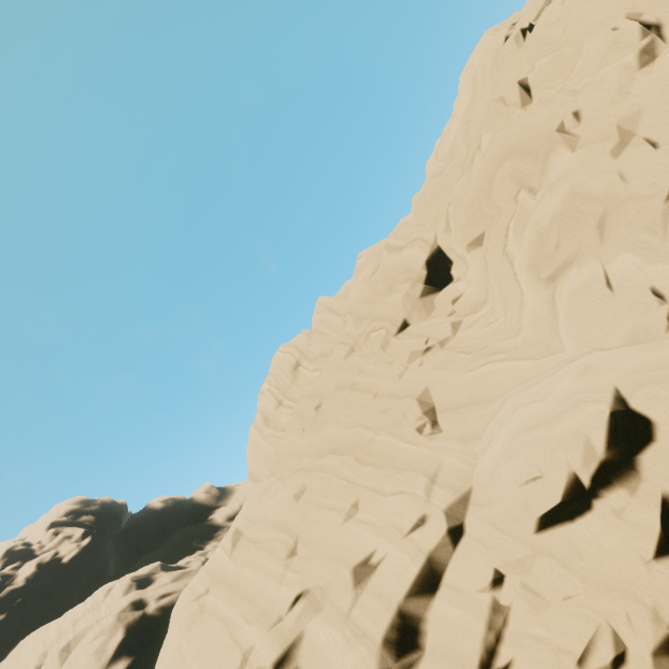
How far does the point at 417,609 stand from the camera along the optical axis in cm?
935

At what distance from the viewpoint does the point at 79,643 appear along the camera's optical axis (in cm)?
4084

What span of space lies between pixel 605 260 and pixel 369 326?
37.0 ft

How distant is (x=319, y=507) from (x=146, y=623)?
4816cm

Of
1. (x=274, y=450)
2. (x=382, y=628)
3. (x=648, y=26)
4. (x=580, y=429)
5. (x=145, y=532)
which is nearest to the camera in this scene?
(x=580, y=429)

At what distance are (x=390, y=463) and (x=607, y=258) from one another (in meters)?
9.53

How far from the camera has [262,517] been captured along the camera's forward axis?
47.0 feet

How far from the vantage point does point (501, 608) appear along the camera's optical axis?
8639 mm

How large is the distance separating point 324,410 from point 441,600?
10981mm

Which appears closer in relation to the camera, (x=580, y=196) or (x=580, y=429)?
(x=580, y=429)

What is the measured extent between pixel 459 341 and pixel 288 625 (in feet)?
39.7

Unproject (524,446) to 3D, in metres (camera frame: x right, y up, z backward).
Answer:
(4.95, -2.93, -8.96)

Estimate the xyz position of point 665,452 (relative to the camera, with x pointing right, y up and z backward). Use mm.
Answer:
(7095, -2532, -7386)

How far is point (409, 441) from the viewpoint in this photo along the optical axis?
531 inches

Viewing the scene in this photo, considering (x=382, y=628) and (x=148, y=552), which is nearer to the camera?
(x=382, y=628)

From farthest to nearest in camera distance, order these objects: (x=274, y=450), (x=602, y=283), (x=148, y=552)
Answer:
(x=148, y=552) → (x=274, y=450) → (x=602, y=283)

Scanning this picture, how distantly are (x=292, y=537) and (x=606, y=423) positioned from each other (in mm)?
10432

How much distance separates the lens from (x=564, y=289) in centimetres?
1073

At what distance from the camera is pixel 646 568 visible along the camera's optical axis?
23.8ft

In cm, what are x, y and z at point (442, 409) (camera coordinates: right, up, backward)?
(445, -308, -1413)

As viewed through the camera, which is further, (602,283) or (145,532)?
(145,532)

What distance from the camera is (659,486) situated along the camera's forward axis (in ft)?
24.8

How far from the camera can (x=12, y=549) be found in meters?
59.9
